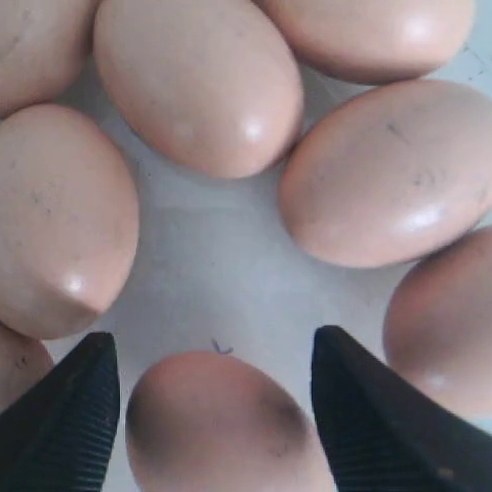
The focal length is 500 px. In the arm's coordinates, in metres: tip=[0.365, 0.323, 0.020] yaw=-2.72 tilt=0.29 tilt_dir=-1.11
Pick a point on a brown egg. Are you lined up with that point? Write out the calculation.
Brown egg: at (401, 169)
Where the gripper would land: (214, 368)
Error right in the image ≈ 0.037 m
Error up in the image ≈ 0.047 m
Image right, in the arm's axes = (cos(yaw), sin(yaw)) = (cos(-2.72), sin(-2.72)) = (-0.912, -0.409)
Image up, in the arm's axes = (-sin(yaw), cos(yaw)) = (0.409, -0.912)
Move = error right × image right + error up × image up = 0.037 × (-0.912, -0.409) + 0.047 × (0.409, -0.912) = (-0.015, -0.058) m
Goal = tip + move = (0.365, 0.323) + (-0.015, -0.058) = (0.350, 0.265) m
Length of the move = √((-0.015)² + (-0.058)²) = 0.060 m
Lined up (within 0.02 m)? 0.060 ≥ 0.02, so no
